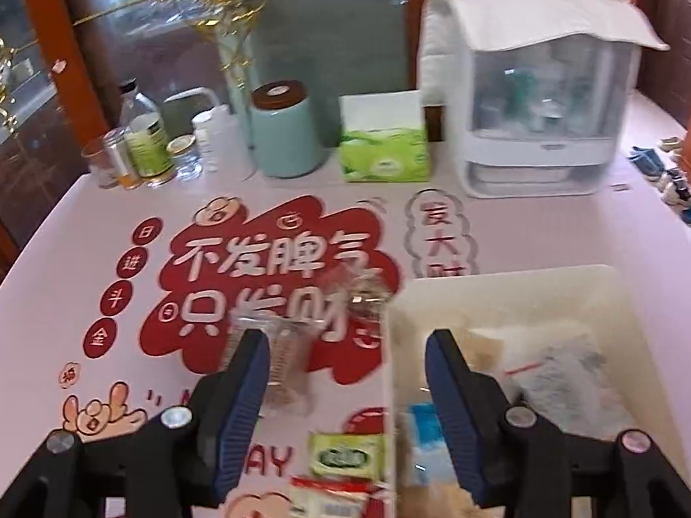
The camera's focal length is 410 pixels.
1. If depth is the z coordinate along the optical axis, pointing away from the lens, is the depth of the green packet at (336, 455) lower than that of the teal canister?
yes
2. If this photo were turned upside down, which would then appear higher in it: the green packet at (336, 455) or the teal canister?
the green packet
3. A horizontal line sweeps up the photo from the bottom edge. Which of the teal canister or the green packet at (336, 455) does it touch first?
the green packet
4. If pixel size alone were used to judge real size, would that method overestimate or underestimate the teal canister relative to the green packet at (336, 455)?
underestimate
